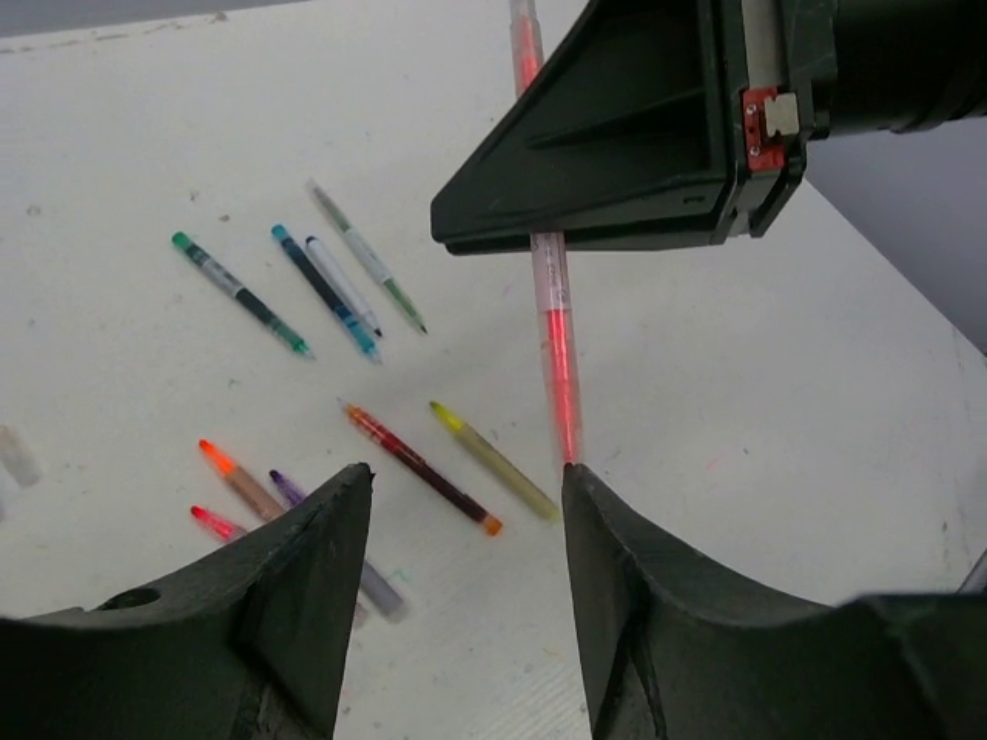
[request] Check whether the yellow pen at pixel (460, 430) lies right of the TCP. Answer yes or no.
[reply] no
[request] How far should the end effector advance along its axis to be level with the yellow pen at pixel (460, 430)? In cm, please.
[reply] It's 14.0cm.
